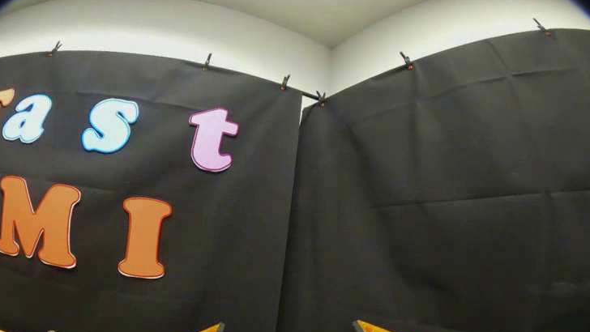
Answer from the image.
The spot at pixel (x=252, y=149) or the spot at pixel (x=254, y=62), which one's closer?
the spot at pixel (x=252, y=149)
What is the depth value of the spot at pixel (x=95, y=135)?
73.3 cm
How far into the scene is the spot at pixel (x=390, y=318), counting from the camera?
59.6 cm
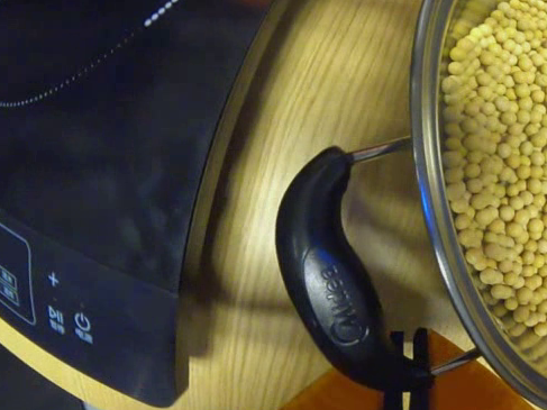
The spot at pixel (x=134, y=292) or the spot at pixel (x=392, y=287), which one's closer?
the spot at pixel (x=134, y=292)
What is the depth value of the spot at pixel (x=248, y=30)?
11.3 cm
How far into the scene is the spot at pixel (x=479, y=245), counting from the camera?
12.1 cm
